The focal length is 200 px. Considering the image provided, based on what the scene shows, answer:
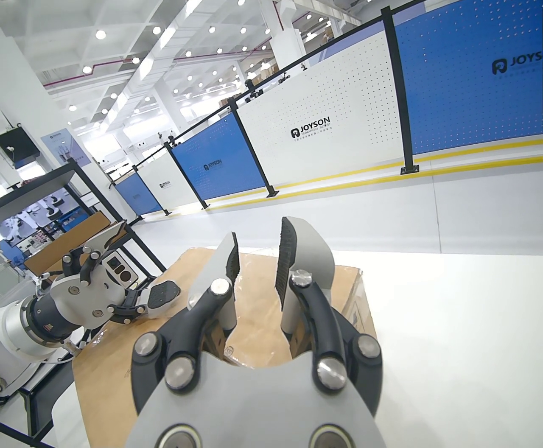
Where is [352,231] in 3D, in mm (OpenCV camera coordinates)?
(591, 49, 1413)

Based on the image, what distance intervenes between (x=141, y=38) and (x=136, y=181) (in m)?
3.056

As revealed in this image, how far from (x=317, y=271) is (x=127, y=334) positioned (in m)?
0.290

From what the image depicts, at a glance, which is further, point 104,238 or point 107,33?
point 107,33

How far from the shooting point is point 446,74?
127.4 cm

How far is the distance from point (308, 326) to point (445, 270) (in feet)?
1.194

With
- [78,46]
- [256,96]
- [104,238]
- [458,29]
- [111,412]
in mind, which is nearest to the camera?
[111,412]

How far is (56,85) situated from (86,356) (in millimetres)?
5604

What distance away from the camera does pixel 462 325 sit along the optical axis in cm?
25.1

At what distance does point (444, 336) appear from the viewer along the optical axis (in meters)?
0.253

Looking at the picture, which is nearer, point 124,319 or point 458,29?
point 124,319

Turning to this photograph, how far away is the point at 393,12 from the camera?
1210 mm

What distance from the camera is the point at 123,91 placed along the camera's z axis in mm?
4683

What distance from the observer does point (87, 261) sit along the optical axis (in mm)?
236

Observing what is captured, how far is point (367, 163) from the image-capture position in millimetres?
1907

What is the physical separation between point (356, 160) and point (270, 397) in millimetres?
2172

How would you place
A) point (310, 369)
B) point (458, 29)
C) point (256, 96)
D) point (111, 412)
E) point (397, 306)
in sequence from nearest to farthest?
point (310, 369), point (111, 412), point (397, 306), point (458, 29), point (256, 96)

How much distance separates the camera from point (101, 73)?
3.995 m

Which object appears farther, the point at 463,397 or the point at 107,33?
the point at 107,33

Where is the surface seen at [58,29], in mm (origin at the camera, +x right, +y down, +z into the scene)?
(-3245, -3096, 2740)

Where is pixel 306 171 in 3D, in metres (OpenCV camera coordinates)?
(0.439, -0.585, 2.247)

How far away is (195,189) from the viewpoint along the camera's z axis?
10.399ft

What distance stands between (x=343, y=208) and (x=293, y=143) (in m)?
0.897
